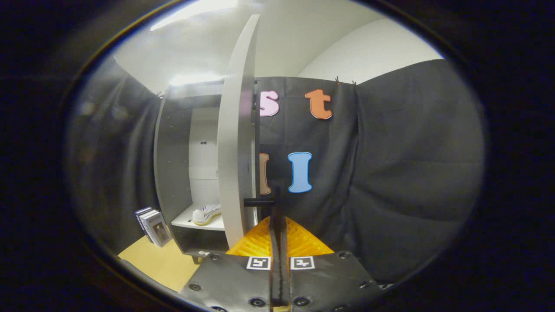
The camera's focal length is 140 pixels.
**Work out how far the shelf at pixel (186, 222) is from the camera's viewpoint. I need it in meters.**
Approx. 0.410 m.

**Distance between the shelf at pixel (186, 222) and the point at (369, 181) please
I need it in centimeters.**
Approx. 98.0 cm.

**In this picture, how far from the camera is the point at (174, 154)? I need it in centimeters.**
Approx. 48.9 cm.

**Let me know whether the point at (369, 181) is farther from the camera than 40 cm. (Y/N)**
Y.

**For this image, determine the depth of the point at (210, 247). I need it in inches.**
Approx. 19.4 in.

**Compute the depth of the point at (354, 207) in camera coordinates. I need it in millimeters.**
Approx. 817 mm.

